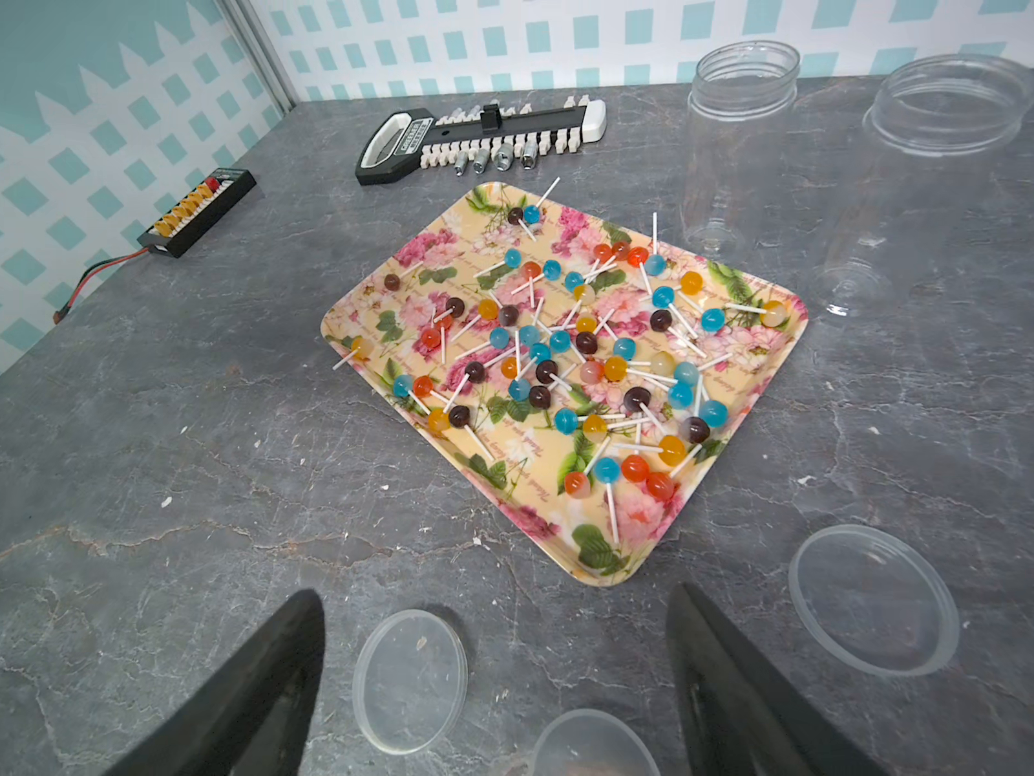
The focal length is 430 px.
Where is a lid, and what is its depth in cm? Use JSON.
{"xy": [872, 599], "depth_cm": 19.0}
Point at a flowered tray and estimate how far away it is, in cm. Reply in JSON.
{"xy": [468, 238], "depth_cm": 40.0}
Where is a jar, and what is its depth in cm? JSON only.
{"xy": [941, 119], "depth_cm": 19.1}
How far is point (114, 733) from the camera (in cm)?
23.7
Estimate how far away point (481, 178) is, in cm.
45.8
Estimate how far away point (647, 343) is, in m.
0.289
